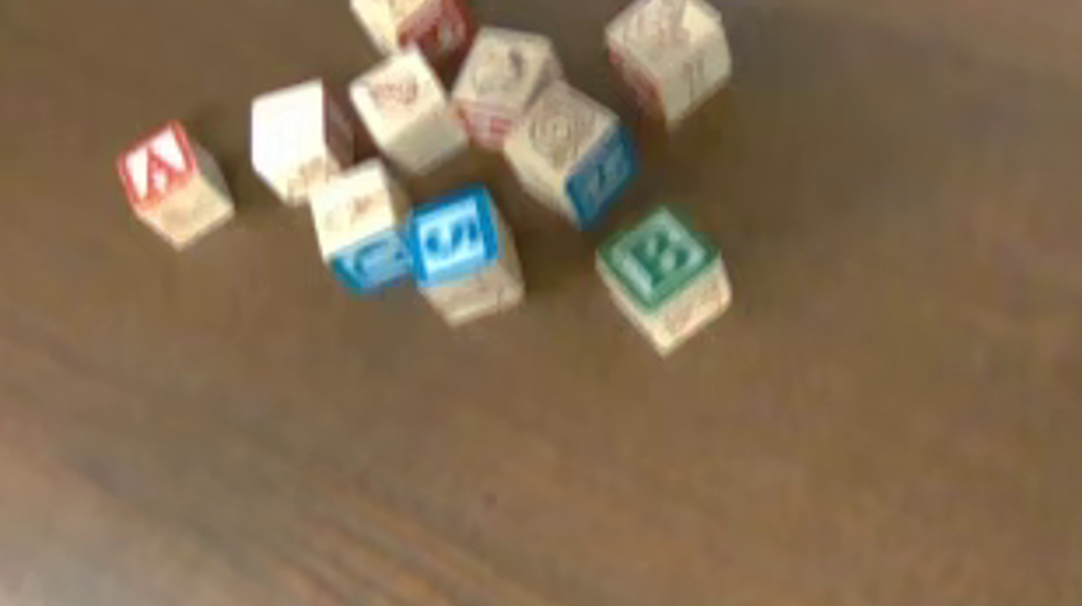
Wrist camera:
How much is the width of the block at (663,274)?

~3.3 cm

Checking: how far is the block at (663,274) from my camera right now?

~36.2 cm

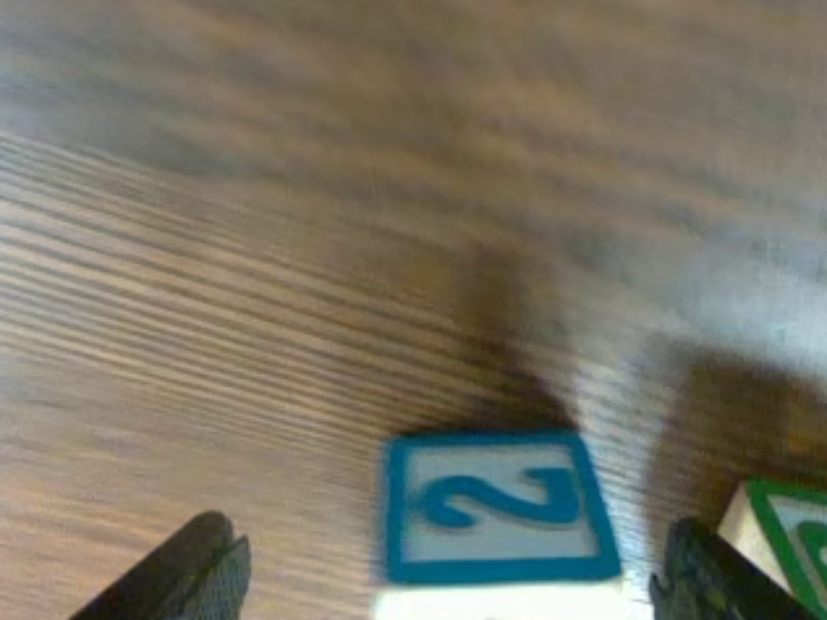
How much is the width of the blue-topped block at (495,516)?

~2.8 cm

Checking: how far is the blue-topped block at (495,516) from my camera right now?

~10.7 cm

